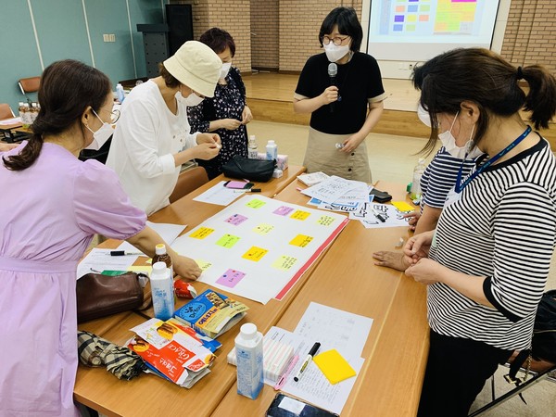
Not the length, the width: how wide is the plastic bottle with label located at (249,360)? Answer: Roughly 0.07 meters
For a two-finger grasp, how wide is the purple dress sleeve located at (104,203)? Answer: Roughly 0.17 meters
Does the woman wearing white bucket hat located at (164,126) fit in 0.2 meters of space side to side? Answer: No
